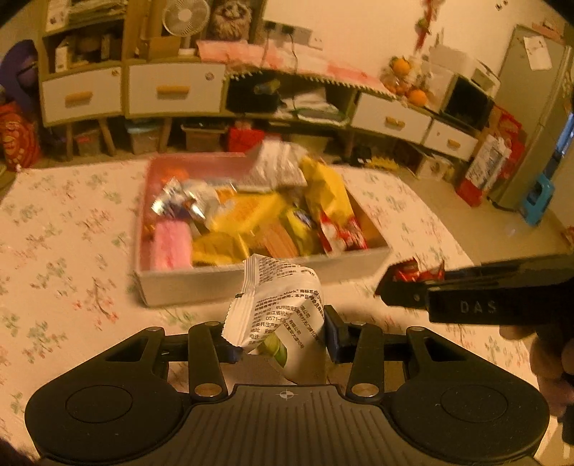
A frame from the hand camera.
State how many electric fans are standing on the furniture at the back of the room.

One

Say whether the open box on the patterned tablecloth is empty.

No

Tell me the distance between the camera and point (306, 334). No need to be exact.

12 cm.

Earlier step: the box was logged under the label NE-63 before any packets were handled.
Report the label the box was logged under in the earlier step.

NE-63

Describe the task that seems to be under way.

The gripper seems to be moving packets between the table and an open box.

